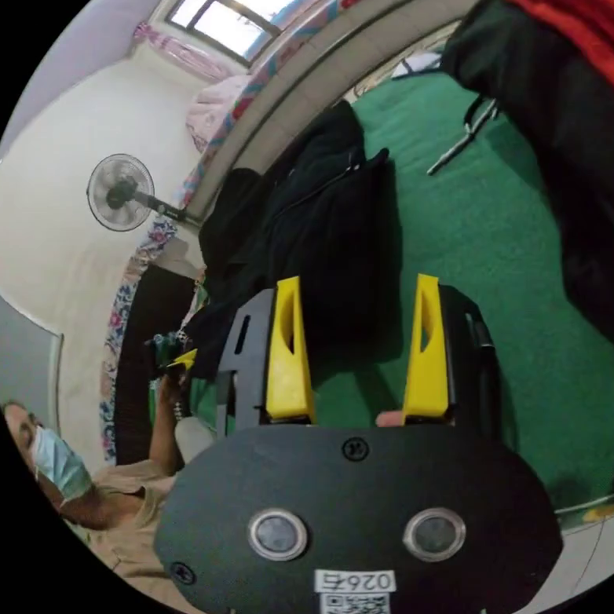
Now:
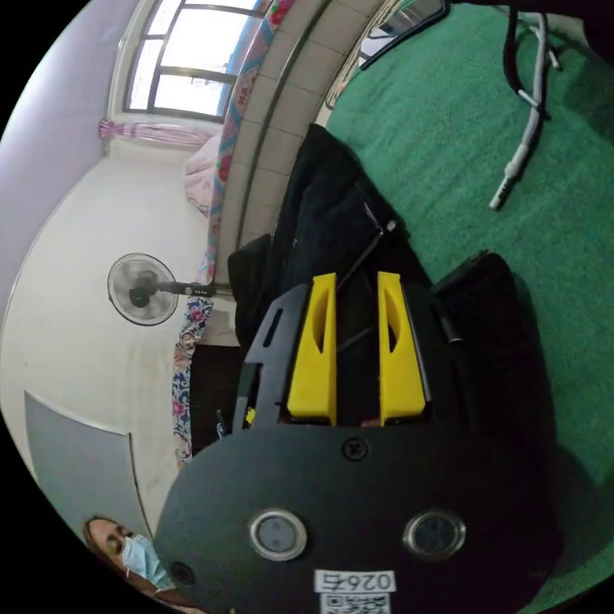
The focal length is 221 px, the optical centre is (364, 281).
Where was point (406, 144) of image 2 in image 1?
[399, 137]
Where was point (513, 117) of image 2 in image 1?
[457, 136]
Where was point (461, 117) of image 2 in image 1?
[432, 131]
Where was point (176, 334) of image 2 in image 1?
[134, 248]
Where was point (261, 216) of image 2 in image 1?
[253, 161]
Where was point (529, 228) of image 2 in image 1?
[440, 182]
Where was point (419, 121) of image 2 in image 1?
[411, 127]
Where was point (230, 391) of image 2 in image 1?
[168, 319]
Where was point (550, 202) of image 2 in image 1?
[453, 173]
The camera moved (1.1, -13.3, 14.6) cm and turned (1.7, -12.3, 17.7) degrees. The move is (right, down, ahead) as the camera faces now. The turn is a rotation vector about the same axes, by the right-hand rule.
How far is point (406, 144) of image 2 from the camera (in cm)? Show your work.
Same point in image 1: (399, 137)
Lens distortion: too large to triangulate
Estimated depth ≈ 22.7 cm
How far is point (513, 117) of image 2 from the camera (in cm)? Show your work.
Same point in image 1: (457, 136)
Lens distortion: too large to triangulate
Estimated depth ≈ 11.9 cm
